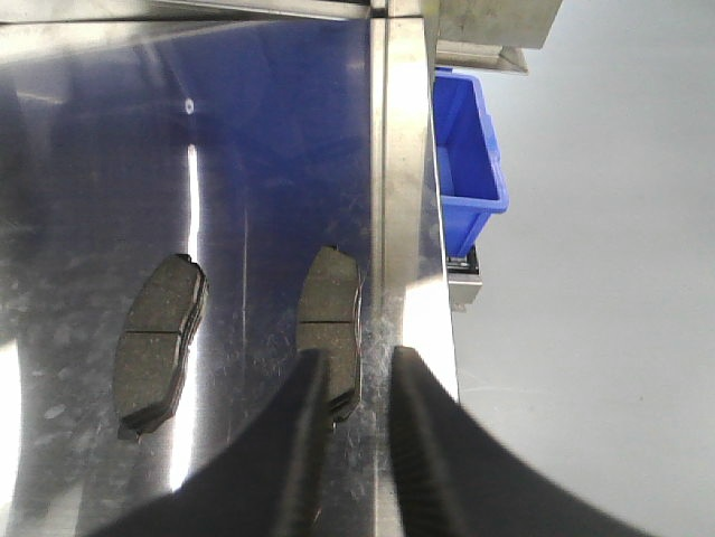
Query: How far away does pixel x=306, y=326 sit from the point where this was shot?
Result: approximately 312 millimetres
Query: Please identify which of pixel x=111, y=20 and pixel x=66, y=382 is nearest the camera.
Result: pixel x=66, y=382
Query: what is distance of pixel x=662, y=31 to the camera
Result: approximately 1827 millimetres
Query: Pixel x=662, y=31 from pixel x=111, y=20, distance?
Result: approximately 1883 millimetres
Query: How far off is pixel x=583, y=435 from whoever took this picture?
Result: approximately 1101 millimetres
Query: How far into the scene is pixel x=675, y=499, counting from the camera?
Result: approximately 1035 millimetres
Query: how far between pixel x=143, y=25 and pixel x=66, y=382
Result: approximately 352 millimetres
